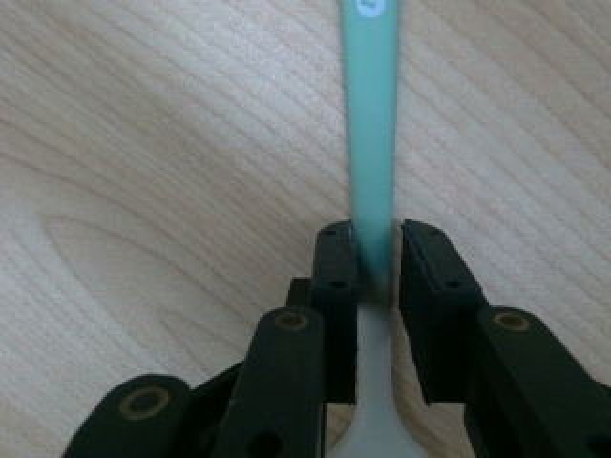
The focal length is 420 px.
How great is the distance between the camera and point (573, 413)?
47 millimetres

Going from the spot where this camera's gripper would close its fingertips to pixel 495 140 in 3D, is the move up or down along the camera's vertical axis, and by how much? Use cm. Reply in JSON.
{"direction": "up", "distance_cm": 3.0}

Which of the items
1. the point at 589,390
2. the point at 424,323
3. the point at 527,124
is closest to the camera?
the point at 589,390

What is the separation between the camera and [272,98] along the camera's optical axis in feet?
0.36

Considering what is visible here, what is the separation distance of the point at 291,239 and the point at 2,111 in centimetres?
8.3

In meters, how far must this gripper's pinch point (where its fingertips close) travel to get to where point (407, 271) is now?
0.02

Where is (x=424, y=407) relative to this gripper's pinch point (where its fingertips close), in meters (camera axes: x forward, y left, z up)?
(0.003, -0.015, -0.044)

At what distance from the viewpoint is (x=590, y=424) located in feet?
0.15

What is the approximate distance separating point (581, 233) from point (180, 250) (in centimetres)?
10.9

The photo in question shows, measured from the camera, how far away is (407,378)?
104mm

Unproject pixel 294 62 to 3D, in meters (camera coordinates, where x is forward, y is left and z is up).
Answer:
(0.110, 0.002, 0.044)

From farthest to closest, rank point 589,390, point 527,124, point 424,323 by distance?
point 527,124 > point 424,323 > point 589,390

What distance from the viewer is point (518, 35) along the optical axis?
10.4 cm

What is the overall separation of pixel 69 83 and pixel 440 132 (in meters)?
0.10

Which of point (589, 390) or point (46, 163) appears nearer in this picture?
point (589, 390)

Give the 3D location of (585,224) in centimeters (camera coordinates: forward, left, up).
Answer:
(10.6, -7.6, 0.1)

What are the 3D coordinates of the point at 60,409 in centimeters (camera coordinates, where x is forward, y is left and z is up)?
(12.1, 6.8, -5.0)

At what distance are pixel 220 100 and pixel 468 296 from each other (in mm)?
80

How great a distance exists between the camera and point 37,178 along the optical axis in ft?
0.38

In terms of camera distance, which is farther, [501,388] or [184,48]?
[184,48]

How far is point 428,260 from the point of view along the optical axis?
79 millimetres

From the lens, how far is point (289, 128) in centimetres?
11.1

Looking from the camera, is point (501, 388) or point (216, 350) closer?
point (501, 388)

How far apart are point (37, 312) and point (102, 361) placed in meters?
0.02

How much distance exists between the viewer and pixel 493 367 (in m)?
0.06

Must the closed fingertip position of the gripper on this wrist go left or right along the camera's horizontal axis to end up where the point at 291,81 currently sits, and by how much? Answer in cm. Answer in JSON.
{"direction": "left", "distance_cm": 2.3}

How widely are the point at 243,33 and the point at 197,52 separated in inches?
0.51
